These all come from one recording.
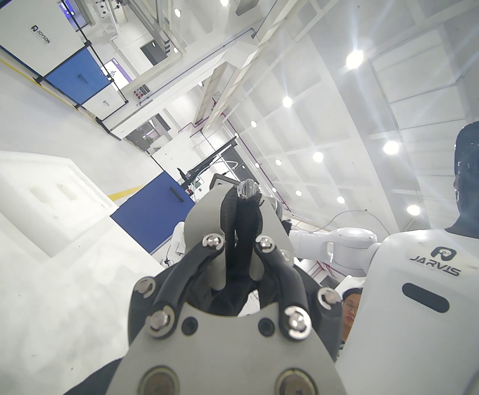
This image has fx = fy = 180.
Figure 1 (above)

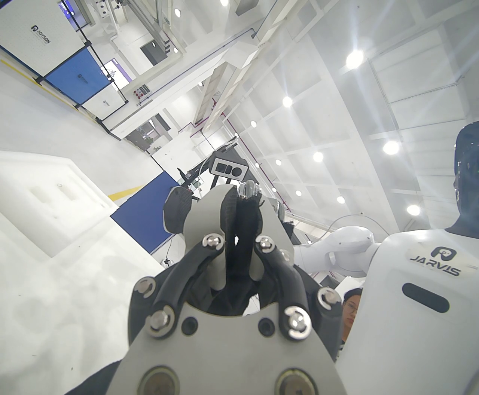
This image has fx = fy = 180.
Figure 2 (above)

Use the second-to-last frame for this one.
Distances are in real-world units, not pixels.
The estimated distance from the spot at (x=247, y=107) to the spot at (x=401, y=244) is 18.8 ft.
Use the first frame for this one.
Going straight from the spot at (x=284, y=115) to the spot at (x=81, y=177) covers 15.1 ft.
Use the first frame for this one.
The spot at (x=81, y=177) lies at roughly 1.7 ft from the camera.
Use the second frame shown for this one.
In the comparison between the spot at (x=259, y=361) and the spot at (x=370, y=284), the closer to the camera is the spot at (x=259, y=361).
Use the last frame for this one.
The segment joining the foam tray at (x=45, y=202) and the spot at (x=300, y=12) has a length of 12.8 ft.
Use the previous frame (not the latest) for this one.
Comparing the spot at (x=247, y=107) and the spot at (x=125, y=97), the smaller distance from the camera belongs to the spot at (x=125, y=97).
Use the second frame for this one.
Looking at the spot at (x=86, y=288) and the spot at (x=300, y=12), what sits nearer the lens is the spot at (x=86, y=288).
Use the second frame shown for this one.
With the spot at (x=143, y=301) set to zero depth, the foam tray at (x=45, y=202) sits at 0.8 ft.
